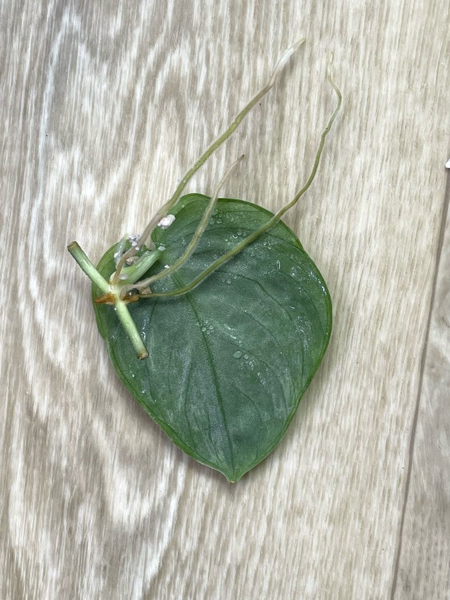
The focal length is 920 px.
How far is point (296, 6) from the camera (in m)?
0.30
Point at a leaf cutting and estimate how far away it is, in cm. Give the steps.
Pixel: (215, 316)
Edges: (211, 466), (288, 49)
Size in the image = √((288 − 211)² + (466 − 49)²) = 424 px
Physical size ≈ 13.4 cm
Depth = focal length × physical size ÷ size in the image = 920 × 13.4 ÷ 424 = 29.1 cm
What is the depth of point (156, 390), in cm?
29.3
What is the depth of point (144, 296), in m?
0.29
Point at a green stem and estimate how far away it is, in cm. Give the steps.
Pixel: (114, 294)
Edges: (73, 242), (147, 355)
Size in the image = √((147 − 73)² + (355 − 242)²) = 135 px
Physical size ≈ 4.2 cm
Depth = focal length × physical size ÷ size in the image = 920 × 4.2 ÷ 135 = 28.6 cm
